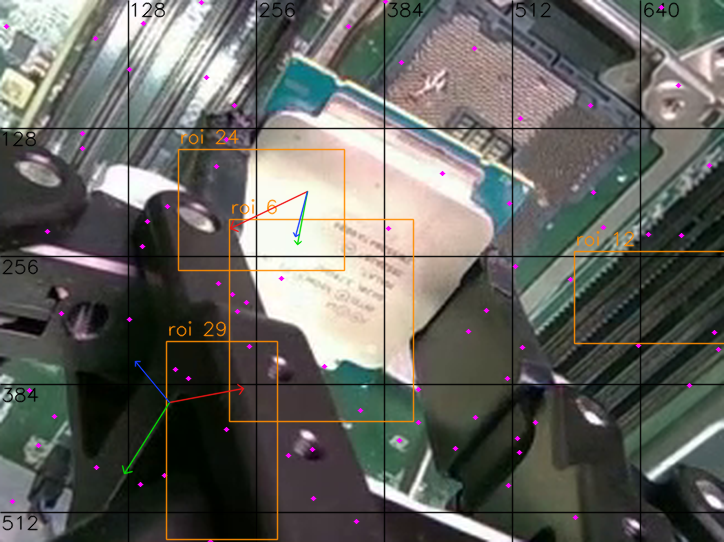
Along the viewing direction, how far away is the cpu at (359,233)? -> roughly 14.6 centimeters
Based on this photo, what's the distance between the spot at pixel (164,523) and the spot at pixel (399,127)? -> roughly 9.0 centimeters
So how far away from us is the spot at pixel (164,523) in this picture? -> roughly 7.0 centimeters
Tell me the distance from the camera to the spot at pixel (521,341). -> roughly 13.4 centimeters
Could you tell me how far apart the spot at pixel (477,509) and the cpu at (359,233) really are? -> roughly 4.9 centimeters
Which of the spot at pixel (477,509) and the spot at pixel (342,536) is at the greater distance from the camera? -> the spot at pixel (477,509)
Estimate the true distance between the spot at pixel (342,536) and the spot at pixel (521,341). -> roughly 7.0 centimeters
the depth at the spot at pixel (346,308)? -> roughly 15.5 centimeters
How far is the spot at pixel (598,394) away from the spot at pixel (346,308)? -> roughly 9.2 centimeters
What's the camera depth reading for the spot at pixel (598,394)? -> roughly 21.9 centimeters
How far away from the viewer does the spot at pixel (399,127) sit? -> roughly 14.6 centimeters
